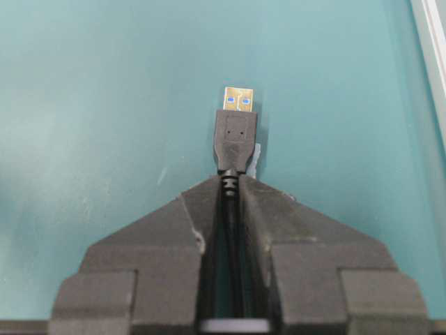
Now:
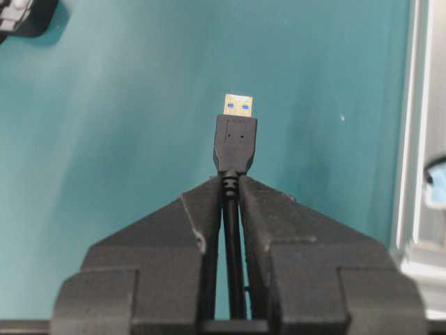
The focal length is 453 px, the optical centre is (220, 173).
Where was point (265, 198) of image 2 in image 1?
on the gripper
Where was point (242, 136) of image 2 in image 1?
moved
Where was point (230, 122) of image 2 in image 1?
moved
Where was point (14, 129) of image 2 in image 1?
out of view
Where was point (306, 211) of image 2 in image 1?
on the gripper
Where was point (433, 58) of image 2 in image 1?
out of view
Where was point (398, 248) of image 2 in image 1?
out of view
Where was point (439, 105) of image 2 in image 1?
out of view
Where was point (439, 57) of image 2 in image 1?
out of view
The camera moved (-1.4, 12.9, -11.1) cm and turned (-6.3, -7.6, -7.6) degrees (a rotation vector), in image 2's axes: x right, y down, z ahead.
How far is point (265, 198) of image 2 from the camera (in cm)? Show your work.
Match in image 1: it moves with the camera, so can't triangulate
Depth by eye ≈ 11.8 cm
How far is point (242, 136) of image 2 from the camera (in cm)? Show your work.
Match in image 1: it moved, so can't triangulate
Depth by eye ≈ 16.5 cm
